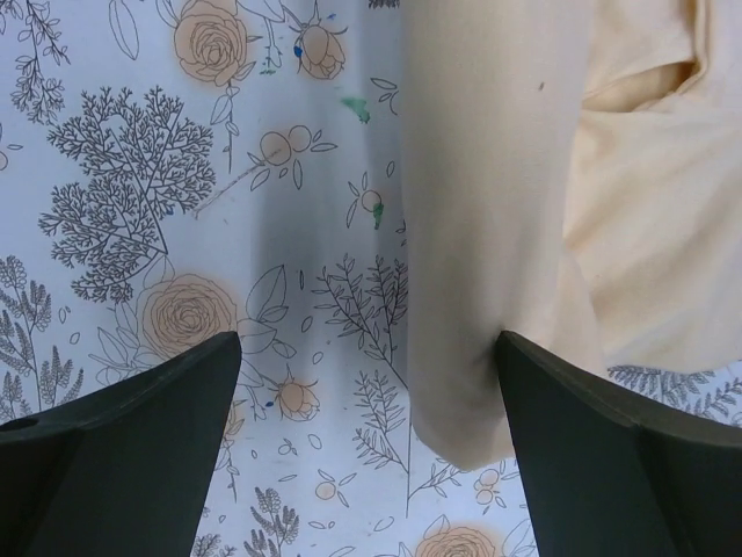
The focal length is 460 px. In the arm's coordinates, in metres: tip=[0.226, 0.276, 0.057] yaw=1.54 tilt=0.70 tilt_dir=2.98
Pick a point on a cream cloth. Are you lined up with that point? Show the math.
Cream cloth: at (570, 107)
Going straight down, the gripper lands at: (356, 311)
Offset right in the picture ≈ 0.055 m
Offset up in the picture ≈ 0.072 m
Picture right, in the arm's axes = (cos(yaw), sin(yaw)) = (cos(1.54), sin(1.54)) = (0.031, 1.000)
Picture up, in the arm's axes = (-sin(yaw), cos(yaw)) = (-1.000, 0.031)
Move = offset right · picture right + offset up · picture up = 0.055 · (0.031, 1.000) + 0.072 · (-1.000, 0.031) = (-0.070, 0.057) m
New position = tip + move = (0.226, 0.276) + (-0.070, 0.057) = (0.156, 0.333) m
Distance to move = √((-0.070)² + 0.057²) = 0.090 m
Lined up (within 0.02 m)? 0.090 ≥ 0.02, so no
